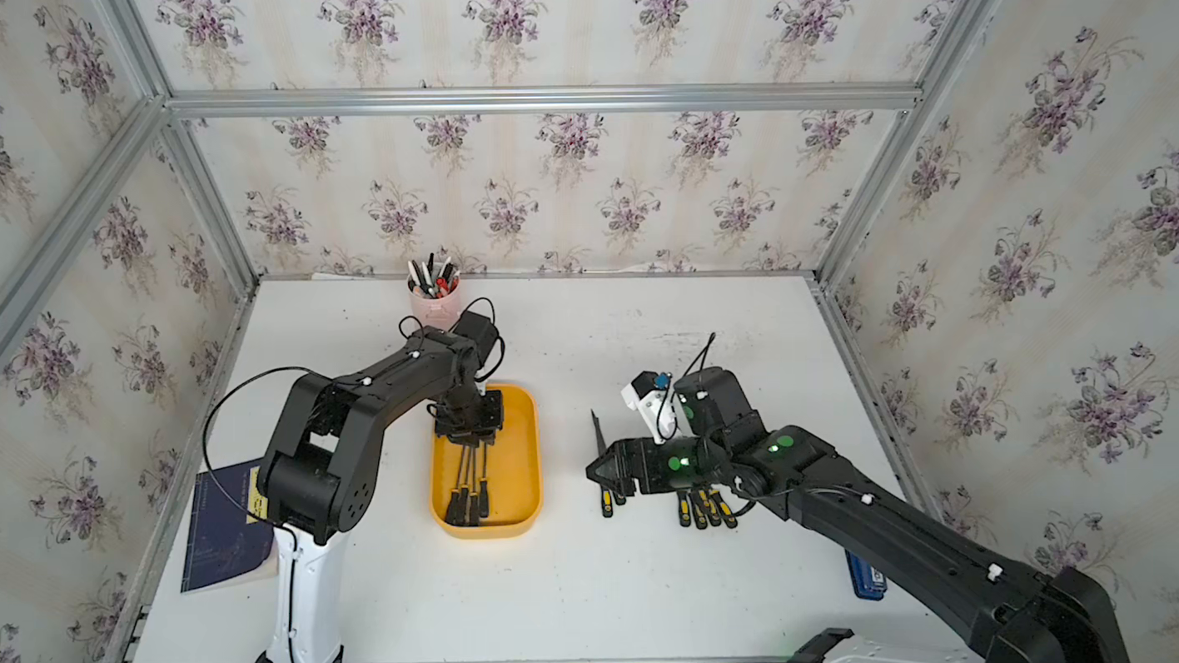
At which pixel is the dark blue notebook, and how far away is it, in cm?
(222, 546), 87.0 cm
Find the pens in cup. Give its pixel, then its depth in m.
(425, 279), 1.091 m
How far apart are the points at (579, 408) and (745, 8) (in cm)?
66.0
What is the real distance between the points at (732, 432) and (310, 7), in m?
0.809
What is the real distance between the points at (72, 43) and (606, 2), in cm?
72.1
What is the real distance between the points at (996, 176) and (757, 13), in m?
0.410
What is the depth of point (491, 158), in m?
1.082
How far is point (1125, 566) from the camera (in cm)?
68.8
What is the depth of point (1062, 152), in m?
0.764
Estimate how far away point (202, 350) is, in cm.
111.5
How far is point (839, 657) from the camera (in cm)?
63.5
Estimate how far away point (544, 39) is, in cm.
92.2
